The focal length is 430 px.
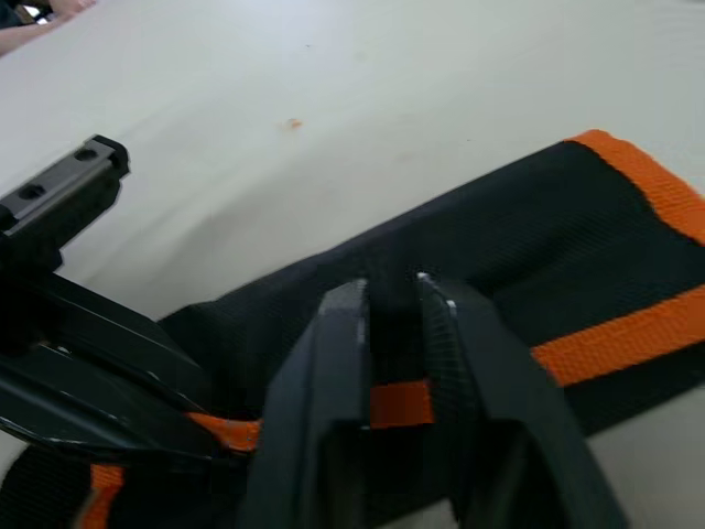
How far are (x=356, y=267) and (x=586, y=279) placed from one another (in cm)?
5.8

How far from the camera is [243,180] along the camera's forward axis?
0.552 ft

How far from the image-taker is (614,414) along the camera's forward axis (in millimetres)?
84

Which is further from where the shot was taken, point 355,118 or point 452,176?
point 355,118

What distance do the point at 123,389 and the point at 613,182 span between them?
13.1 cm

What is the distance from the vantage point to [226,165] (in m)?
0.178

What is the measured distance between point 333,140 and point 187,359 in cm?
9.8

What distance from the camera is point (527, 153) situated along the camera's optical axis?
0.410 feet

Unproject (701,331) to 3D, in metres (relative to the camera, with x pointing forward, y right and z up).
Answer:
(0.085, 0.070, -0.014)

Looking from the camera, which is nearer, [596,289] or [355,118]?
[596,289]

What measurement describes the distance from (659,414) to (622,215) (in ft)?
0.163

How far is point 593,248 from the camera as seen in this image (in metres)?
0.103

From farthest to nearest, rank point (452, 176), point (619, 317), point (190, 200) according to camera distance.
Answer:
1. point (190, 200)
2. point (452, 176)
3. point (619, 317)

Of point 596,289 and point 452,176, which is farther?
point 452,176

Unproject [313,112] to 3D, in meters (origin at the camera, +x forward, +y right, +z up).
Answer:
(0.183, -0.017, 0.063)

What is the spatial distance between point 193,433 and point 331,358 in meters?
0.047

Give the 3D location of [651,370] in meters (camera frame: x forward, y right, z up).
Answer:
(0.086, 0.061, -0.022)

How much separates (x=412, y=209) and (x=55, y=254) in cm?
10.6

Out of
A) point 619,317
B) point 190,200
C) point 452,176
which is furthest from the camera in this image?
point 190,200

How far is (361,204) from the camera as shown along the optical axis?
0.136m

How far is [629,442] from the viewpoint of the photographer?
0.077 m

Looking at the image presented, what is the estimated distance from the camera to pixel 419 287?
9.7 cm

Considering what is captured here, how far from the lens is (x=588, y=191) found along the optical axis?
0.112 meters
